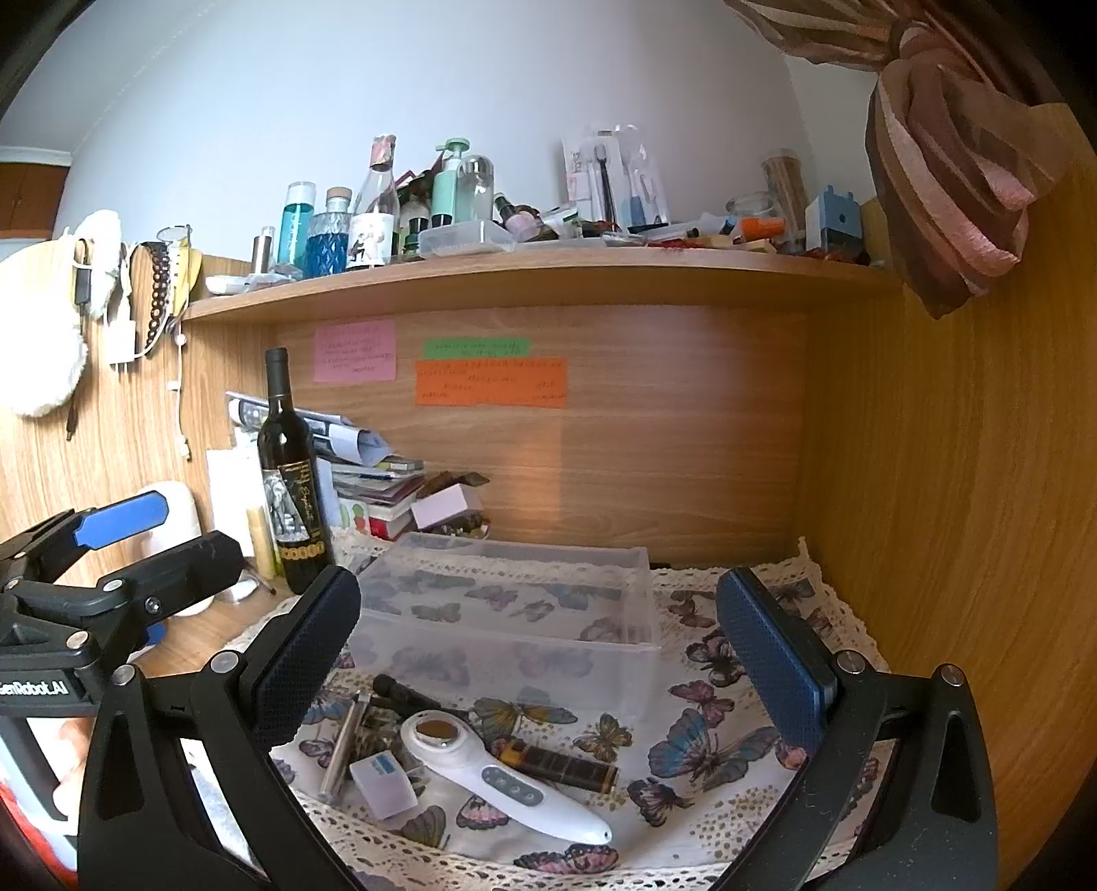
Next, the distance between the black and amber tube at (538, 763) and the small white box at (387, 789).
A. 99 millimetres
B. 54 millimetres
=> A
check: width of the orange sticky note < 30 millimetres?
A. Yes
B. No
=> B
